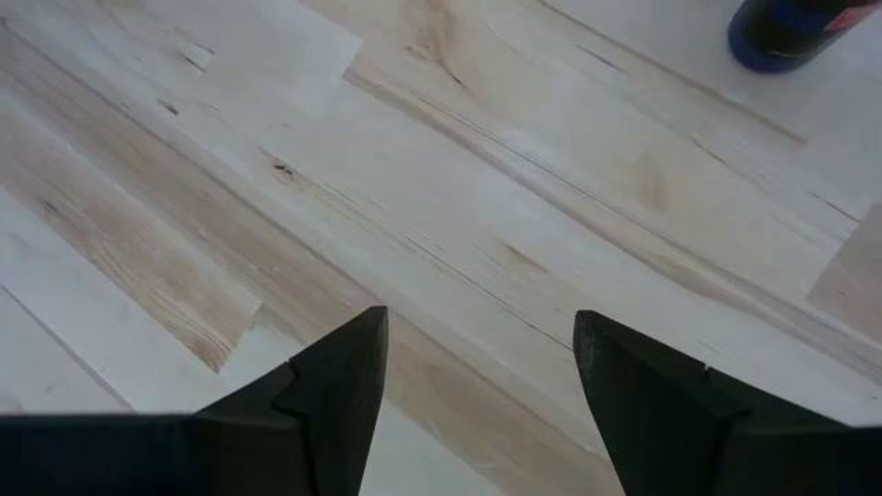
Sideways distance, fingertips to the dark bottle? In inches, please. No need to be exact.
Right 4 in
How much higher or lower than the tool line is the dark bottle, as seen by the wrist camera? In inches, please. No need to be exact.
Up 3 in
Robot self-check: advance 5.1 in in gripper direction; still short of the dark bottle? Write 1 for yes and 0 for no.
0
